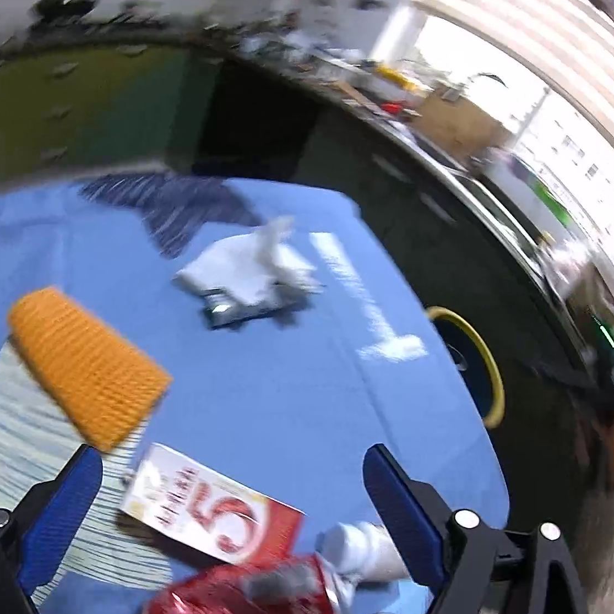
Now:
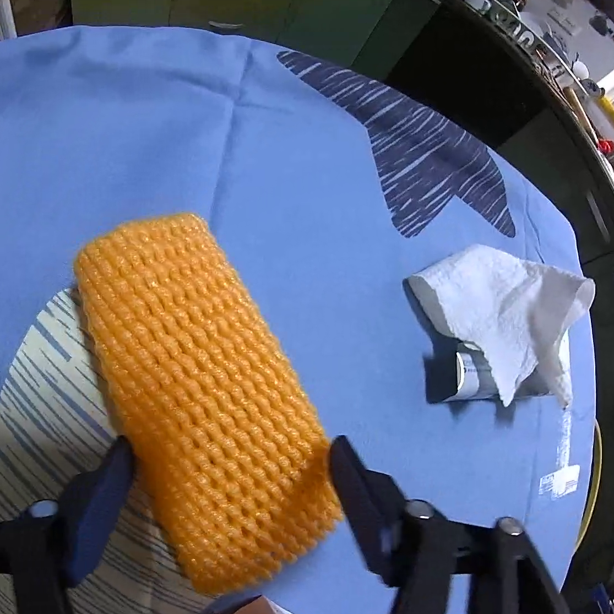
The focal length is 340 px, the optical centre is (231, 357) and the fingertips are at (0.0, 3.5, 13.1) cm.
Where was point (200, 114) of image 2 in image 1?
[48, 238]
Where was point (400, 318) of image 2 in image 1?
[177, 296]
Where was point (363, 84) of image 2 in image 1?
[132, 184]
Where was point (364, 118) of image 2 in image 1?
[134, 205]
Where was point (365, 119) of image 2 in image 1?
[135, 205]
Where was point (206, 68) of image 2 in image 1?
[44, 213]
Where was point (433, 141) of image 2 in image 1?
[182, 198]
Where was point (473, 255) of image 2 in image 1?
[214, 246]
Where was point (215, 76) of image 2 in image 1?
[50, 215]
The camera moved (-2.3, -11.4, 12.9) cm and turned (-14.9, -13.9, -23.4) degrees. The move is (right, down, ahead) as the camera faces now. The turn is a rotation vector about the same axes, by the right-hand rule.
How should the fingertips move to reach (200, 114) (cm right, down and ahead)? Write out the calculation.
Match in image 1: (48, 238)
Lens distortion: too large to triangulate
Estimated depth ≈ 14.9 cm
Right of the camera ≈ -1.7 cm
Down from the camera ≈ -13.1 cm
From the fingertips = (right, down, depth) - fingertips = (-1.7, -13.1, 14.9) - (0.0, 3.5, 13.1) = (-1.7, -16.6, 1.8) cm
Would closing now pinch that exact spot? no
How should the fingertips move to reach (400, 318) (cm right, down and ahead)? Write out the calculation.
Match in image 1: (177, 296)
Lens distortion: significant, but it mostly cancels in the depth
Without the rotation = (177, 296) rotated by (14.9, 13.9, 23.4) degrees = (308, 199)
Shift in y = 199 - 318 = -119 px
Pixels from centre = 199 - 357 = -158 px
Depth = (focal length * move down - pixels from centre * move ahead) / shift = (340 * (-11.4) - (-158) * 12.9) / (-119) = (-3876 - (-2038.2)) / (-119) = -1837.8 / (-119) = 15.4 cm
Right of the camera ≈ 8.4 cm
Down from the camera ≈ -1.9 cm
From the fingertips = (right, down, depth) - fingertips = (8.4, -1.9, 15.4) - (0.0, 3.5, 13.1) = (8.4, -5.4, 2.3) cm
Would closing now pinch that exact spot? no
